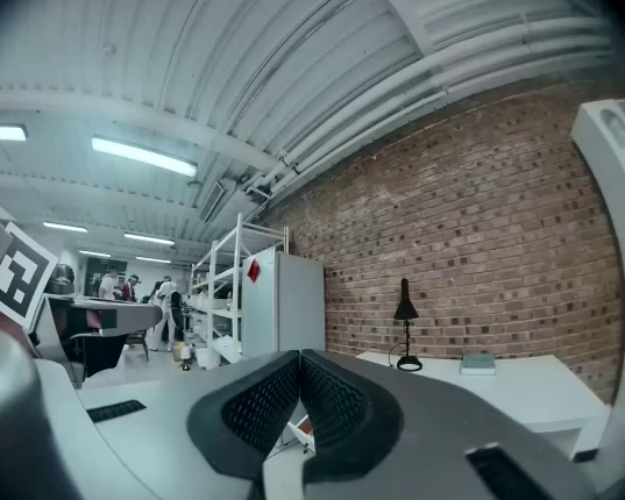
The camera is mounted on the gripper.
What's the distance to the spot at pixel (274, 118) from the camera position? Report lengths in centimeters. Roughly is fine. 151
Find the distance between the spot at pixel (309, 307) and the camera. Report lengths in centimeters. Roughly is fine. 130
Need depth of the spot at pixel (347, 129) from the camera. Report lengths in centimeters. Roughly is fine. 131
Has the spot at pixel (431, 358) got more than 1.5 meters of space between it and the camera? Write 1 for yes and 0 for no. 0
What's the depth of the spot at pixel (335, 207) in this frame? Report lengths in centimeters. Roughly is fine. 163
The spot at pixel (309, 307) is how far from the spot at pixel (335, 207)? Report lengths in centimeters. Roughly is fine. 93
